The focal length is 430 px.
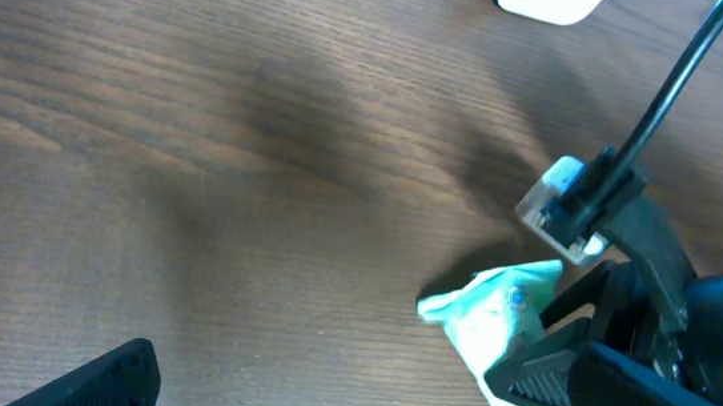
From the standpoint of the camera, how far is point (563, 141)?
0.34 m

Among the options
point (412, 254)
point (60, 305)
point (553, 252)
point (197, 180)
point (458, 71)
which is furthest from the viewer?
point (458, 71)

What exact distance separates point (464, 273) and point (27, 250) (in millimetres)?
240

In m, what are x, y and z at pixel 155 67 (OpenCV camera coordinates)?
(-0.121, -0.080, 0.255)

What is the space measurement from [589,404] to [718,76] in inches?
19.27

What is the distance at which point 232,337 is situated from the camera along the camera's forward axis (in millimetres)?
225

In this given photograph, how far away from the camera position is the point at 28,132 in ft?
0.73

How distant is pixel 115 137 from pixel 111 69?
42 mm

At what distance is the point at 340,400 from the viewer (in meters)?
0.23

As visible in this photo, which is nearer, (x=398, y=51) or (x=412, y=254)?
(x=412, y=254)

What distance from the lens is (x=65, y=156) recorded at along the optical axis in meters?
0.23

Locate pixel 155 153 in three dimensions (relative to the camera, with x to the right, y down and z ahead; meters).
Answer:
(-0.115, -0.027, 0.240)

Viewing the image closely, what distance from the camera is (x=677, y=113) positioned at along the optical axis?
39.2 cm

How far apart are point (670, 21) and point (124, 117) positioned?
0.50 m

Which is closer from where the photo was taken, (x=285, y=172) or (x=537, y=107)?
(x=285, y=172)

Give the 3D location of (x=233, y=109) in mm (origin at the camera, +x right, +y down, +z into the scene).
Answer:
(-77, -56, 262)

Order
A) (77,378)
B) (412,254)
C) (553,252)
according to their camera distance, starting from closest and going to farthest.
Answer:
(77,378), (412,254), (553,252)

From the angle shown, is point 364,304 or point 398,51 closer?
point 364,304

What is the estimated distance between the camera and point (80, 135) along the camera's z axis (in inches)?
9.10

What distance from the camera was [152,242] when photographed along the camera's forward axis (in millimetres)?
227

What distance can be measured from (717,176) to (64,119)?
0.50 metres

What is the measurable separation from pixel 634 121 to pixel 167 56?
0.37 m

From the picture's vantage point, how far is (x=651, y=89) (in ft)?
1.28
